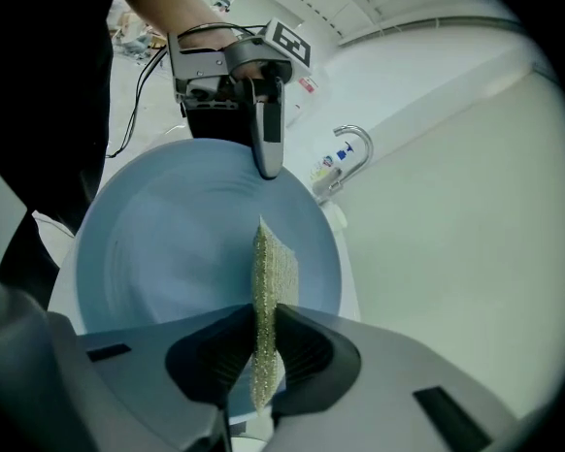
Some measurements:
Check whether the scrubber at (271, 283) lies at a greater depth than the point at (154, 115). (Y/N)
N
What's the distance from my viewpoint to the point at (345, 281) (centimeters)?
About 37.1 cm
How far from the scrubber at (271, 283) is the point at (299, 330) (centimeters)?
About 3.6 cm
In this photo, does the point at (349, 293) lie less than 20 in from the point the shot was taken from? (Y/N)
Y
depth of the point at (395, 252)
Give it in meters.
About 0.425 m
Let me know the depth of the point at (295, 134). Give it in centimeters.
About 110.9 cm
